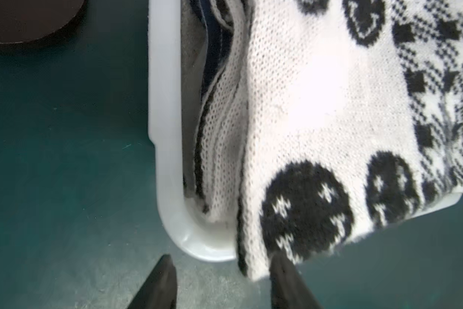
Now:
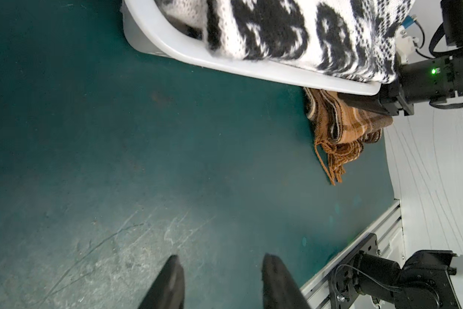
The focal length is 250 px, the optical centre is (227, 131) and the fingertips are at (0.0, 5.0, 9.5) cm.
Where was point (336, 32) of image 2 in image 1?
[394, 183]
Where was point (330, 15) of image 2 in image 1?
[385, 166]
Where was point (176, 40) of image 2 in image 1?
[211, 246]
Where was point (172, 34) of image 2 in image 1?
[207, 242]
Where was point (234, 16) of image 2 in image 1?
[263, 239]
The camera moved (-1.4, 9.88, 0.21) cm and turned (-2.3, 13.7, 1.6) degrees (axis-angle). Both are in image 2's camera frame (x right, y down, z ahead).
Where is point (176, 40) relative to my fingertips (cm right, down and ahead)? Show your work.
In image 1: (211, 246)
Lens distortion: small
Corrected for the turn = (211, 246) rotated by (2.3, -13.7, -1.6) degrees = (153, 240)
Disparity in y = 240 - 40 = 200 px
Pixels from centre = 240 - 131 = 109 px
Depth = (focal length * move down - pixels from centre * move ahead) / disparity = (250 * 9.88 - 109 * 0.21) / 200 = (2470 - 22.89) / 200 = 2447.11 / 200 = 12.2 cm
Right of the camera ≈ -2.5 cm
Down from the camera ≈ -4.1 cm
From the fingertips = (right, down, depth) - fingertips = (-2.5, -4.1, 12.2) - (0.0, 5.0, 9.5) = (-2.5, -9.1, 2.7) cm
Between the fingers? no
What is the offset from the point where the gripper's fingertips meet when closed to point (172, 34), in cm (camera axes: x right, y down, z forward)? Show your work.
In image 1: (207, 242)
Lens distortion: small
Corrected for the turn = (207, 242) rotated by (2.3, -13.7, -1.6) degrees = (149, 236)
Disparity in y = 236 - 34 = 202 px
Pixels from centre = 236 - 131 = 105 px
Depth = (focal length * move down - pixels from centre * move ahead) / disparity = (250 * 9.88 - 105 * 0.21) / 202 = (2470 - 22.05) / 202 = 2447.95 / 202 = 12.1 cm
Right of the camera ≈ -2.6 cm
Down from the camera ≈ -4.4 cm
From the fingertips = (right, down, depth) - fingertips = (-2.6, -4.4, 12.1) - (0.0, 5.0, 9.5) = (-2.6, -9.4, 2.6) cm
Between the fingers? no
